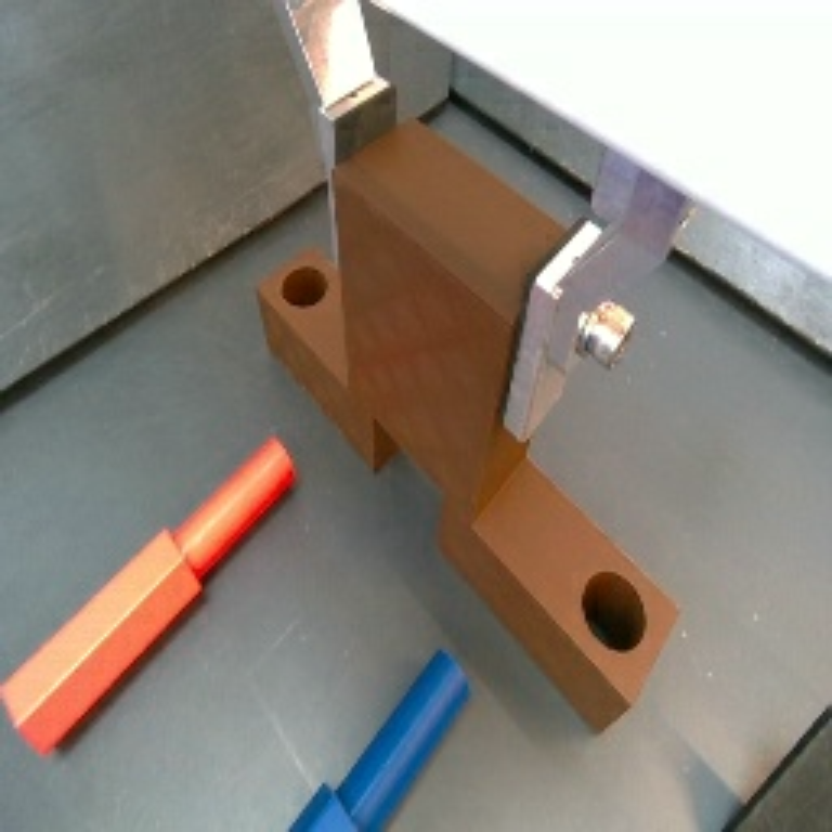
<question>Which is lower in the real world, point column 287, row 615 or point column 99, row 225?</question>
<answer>Point column 287, row 615</answer>
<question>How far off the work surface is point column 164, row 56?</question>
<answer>Approximately 0.060m</answer>
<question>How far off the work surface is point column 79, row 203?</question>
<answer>Approximately 0.037m</answer>
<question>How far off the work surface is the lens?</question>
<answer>Approximately 0.177m</answer>
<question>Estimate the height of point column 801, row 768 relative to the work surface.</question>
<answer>Approximately 0.027m</answer>
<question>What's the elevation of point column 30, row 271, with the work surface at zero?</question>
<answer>Approximately 0.029m</answer>
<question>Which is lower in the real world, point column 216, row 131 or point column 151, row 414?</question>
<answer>Point column 151, row 414</answer>
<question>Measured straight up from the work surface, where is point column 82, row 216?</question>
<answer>Approximately 0.034m</answer>
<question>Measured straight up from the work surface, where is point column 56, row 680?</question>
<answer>Approximately 0.021m</answer>
